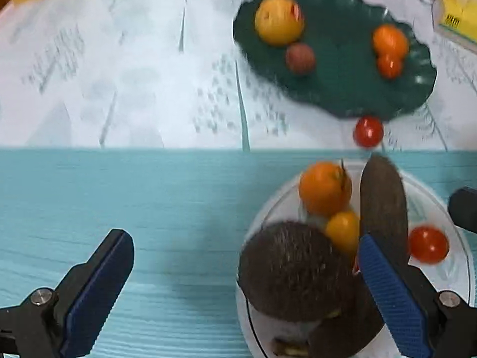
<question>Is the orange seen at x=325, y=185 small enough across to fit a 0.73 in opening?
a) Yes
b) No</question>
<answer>b</answer>
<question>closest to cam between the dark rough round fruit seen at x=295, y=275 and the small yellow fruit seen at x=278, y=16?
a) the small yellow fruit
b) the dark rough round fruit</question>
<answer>b</answer>
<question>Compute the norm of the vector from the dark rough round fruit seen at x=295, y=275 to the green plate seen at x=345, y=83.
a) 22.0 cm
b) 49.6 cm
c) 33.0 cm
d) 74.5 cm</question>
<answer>a</answer>
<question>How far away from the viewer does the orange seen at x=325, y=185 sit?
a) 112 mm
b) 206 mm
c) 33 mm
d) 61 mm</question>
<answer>b</answer>
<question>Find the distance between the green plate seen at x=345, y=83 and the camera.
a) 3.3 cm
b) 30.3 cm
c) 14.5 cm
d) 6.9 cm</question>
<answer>b</answer>
